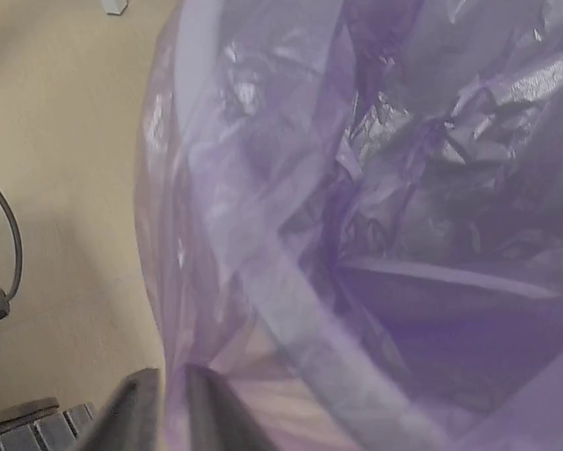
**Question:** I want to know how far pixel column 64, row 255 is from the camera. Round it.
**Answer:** 28 centimeters.

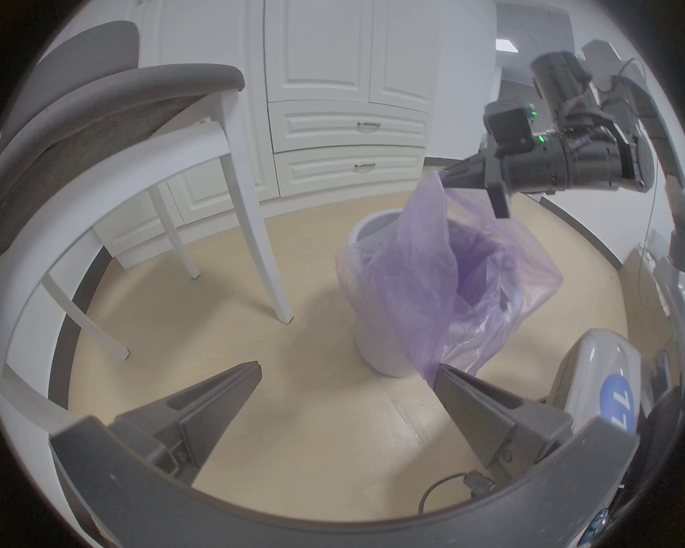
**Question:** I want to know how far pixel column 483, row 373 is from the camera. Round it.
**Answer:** 31 centimeters.

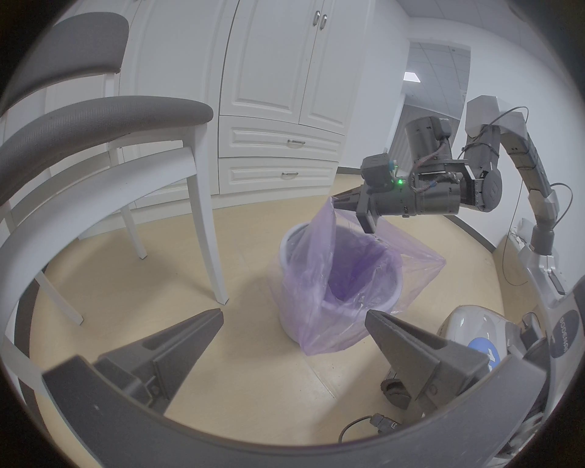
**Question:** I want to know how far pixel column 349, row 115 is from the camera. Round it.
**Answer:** 83 centimeters.

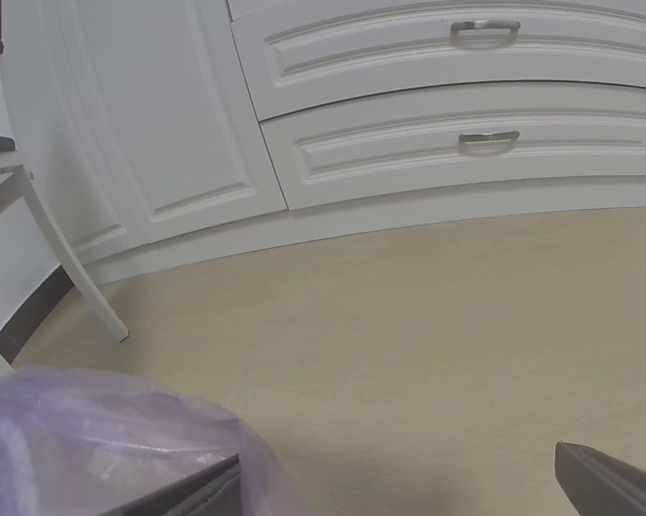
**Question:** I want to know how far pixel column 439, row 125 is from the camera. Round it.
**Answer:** 48 centimeters.

